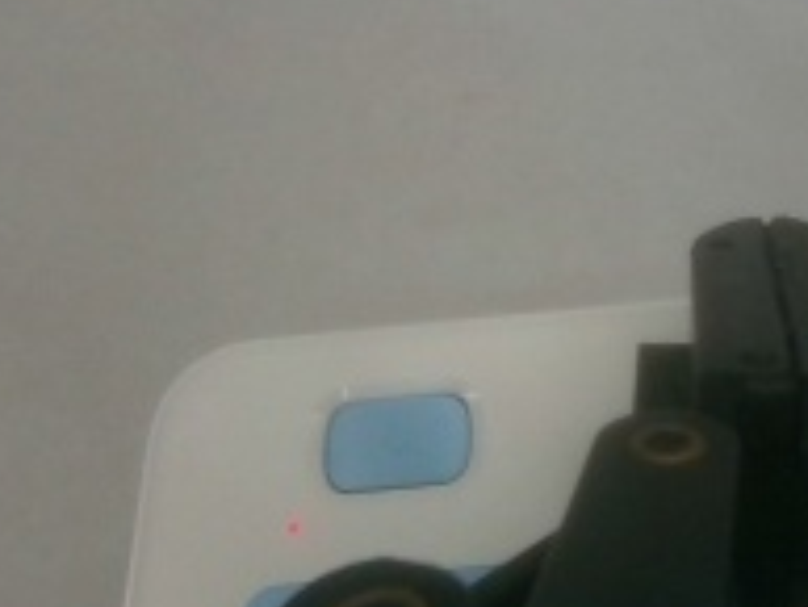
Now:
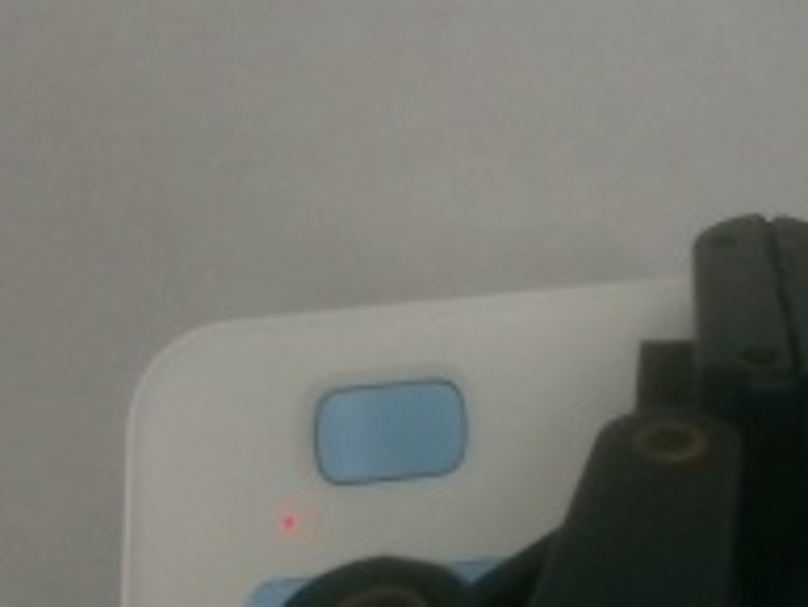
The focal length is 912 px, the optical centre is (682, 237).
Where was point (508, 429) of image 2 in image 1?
[512, 438]
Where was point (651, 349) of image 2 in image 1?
[649, 353]
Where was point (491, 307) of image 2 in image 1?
[500, 325]
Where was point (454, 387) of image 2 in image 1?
[460, 399]
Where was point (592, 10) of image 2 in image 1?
[604, 89]
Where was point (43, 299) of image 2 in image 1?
[79, 349]
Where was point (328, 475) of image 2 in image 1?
[336, 483]
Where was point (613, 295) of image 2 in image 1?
[615, 313]
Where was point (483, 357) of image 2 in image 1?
[491, 372]
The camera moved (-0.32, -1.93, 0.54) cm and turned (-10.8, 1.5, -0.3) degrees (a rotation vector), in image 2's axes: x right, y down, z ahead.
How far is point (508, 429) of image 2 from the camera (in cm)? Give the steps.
Same point in image 1: (512, 438)
Lens distortion: small
Corrected for the turn = (512, 438) rotated by (10.8, -1.5, 0.3) degrees = (491, 263)
Disparity in y = 263 - 429 = -166 px
Pixels from centre = 263 - 237 = 26 px
Depth = (focal length * move down - pixels from centre * move ahead) / disparity = (912 * (-1.93) - 26 * 0.54) / (-166) = (-1760.16 - 14.04) / (-166) = -1774.2 / (-166) = 10.7 cm
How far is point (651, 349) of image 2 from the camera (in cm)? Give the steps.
Same point in image 1: (649, 353)
Lens distortion: small
Corrected for the turn = (649, 353) rotated by (10.8, -1.5, 0.3) degrees = (625, 180)
Disparity in y = 180 - 349 = -169 px
Pixels from centre = 180 - 237 = -57 px
Depth = (focal length * move down - pixels from centre * move ahead) / disparity = (912 * (-1.93) - (-57) * 0.54) / (-169) = (-1760.16 - (-30.78)) / (-169) = -1729.38 / (-169) = 10.2 cm
